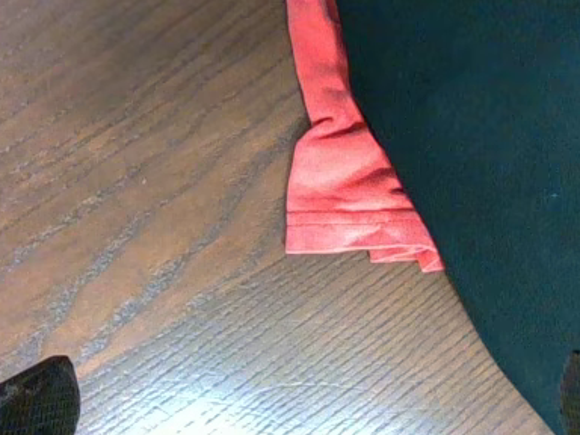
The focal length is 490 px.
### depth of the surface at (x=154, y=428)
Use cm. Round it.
22 centimetres

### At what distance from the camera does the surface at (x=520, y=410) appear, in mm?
234 millimetres

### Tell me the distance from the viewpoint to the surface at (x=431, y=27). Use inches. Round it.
9 inches

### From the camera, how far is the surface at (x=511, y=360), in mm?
232 millimetres

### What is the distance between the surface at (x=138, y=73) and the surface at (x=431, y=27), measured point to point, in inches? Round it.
5 inches

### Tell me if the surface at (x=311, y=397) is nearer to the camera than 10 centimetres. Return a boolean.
false

